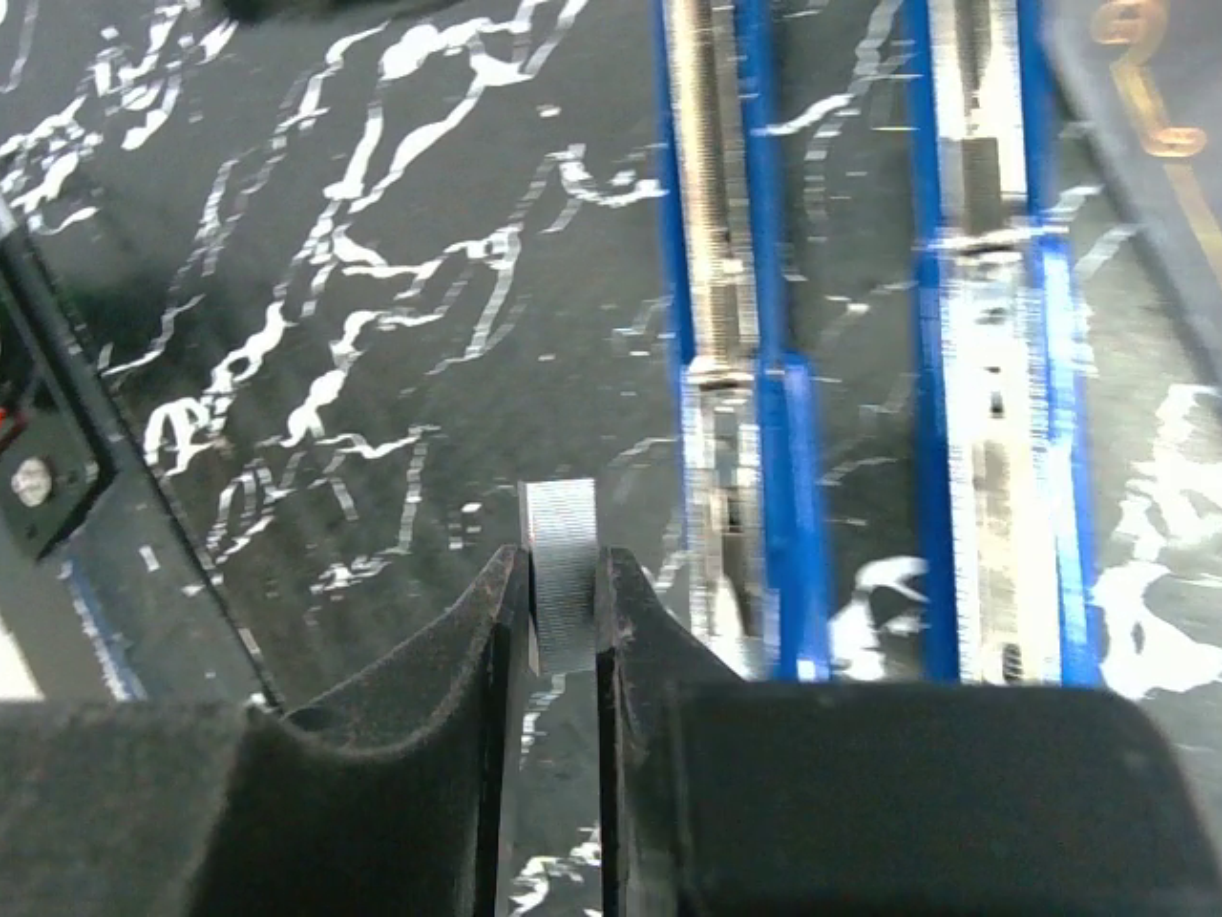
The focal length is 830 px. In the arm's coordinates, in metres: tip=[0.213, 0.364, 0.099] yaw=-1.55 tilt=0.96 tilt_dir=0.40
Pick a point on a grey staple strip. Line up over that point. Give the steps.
Grey staple strip: pixel (556, 501)
Spot straight below the gripper: (674, 539)
Error right in the image ≈ -0.004 m
Error up in the image ≈ 0.012 m
Image right, in the arm's axes = (cos(yaw), sin(yaw)) = (cos(-1.55), sin(-1.55)) = (0.021, -1.000)
Image up, in the arm's axes = (-sin(yaw), cos(yaw)) = (1.000, 0.021)
Move = error right × image right + error up × image up = -0.004 × (0.021, -1.000) + 0.012 × (1.000, 0.021) = (0.012, 0.004) m
Goal = tip + move = (0.213, 0.364) + (0.012, 0.004) = (0.225, 0.368) m
Length of the move = √(0.012² + 0.004²) = 0.013 m
Lined up already (within 0.02 m)? 0.013 < 0.02, so yes
